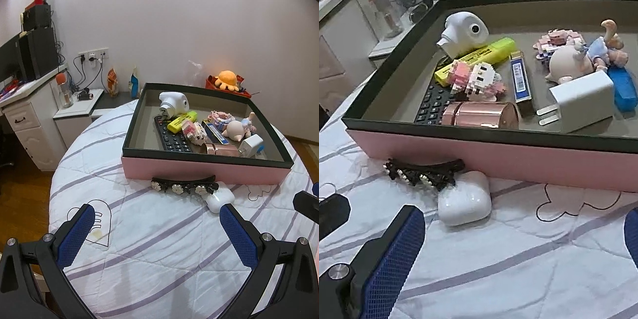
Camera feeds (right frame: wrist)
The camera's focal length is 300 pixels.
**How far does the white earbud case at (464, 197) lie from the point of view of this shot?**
approximately 0.228 m

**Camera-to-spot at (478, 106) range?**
approximately 0.235 m

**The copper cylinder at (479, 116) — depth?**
approximately 0.229 m

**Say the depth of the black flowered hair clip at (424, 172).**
approximately 0.252 m

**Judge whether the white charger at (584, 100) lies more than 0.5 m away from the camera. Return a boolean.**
false

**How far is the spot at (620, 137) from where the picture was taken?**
approximately 0.165 m

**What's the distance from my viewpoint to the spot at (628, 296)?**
approximately 0.159 m

